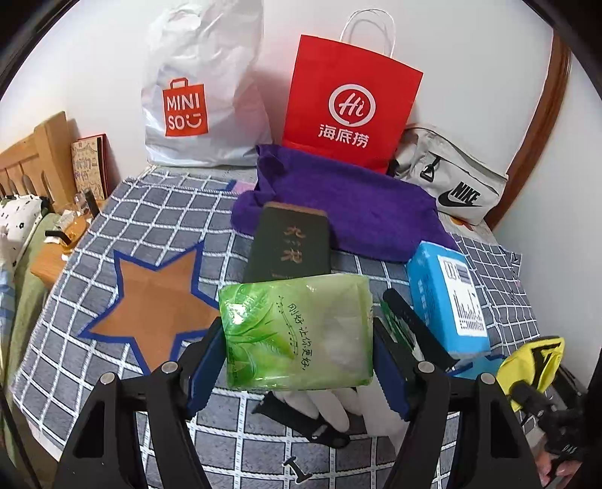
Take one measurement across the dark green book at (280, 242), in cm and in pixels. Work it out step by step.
Real span: about 7.8 cm
Edge pixels: (252, 242), (330, 242)
Span in the image = 330 - 252 = 78 px
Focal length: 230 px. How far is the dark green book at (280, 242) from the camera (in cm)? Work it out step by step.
Depth = focal length * real span / span in the image = 230 * 7.8 / 78 = 23.0 cm
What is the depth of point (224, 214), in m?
0.314
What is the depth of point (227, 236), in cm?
28.9
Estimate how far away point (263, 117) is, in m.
0.360
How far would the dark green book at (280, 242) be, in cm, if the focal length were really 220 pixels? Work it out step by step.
Depth = focal length * real span / span in the image = 220 * 7.8 / 78 = 22.0 cm
